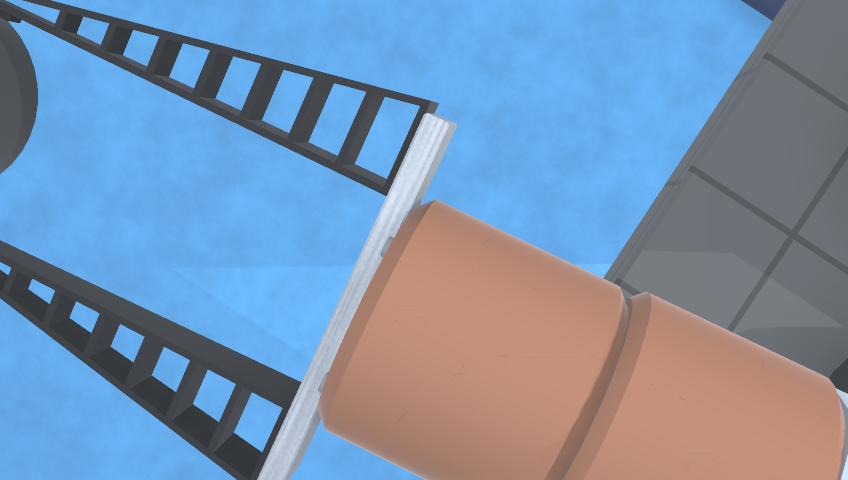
(1) Using depth, how far is point 467,81 from point 498,349? Round it.
Solution: 4 ft
(2) Which one's nearer, point 219,109 or point 145,442?
Solution: point 219,109
(3) Tell me the distance from the viewpoint to point 467,81. Round it.
Solution: 4 ft
(4) Need to know the nearer one: point 498,349 or point 134,371.
Solution: point 498,349
(5) What depth would a depth sensor at the camera report for point 337,185? Round it.
Solution: 4 ft
(6) Measure point 134,371 to point 122,398, straight line. Round it.
Solution: 4 ft
